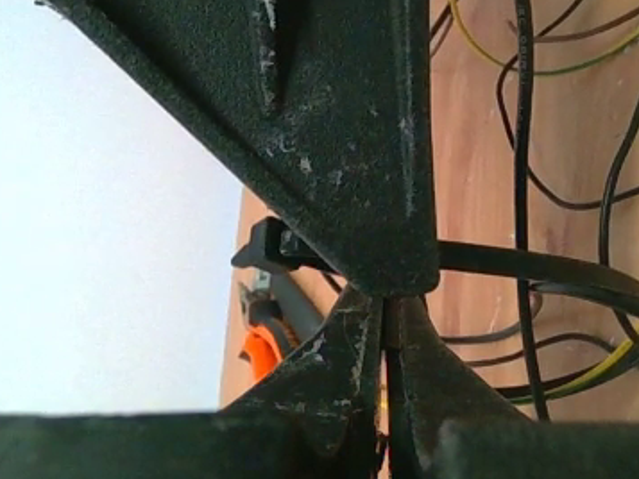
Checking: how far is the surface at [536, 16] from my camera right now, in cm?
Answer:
22.3
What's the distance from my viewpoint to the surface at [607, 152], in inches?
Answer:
7.1
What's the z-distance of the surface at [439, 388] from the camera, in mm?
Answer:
86
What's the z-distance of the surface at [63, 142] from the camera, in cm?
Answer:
65.6
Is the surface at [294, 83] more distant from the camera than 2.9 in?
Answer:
Yep.
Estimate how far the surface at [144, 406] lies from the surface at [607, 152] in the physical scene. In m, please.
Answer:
0.558
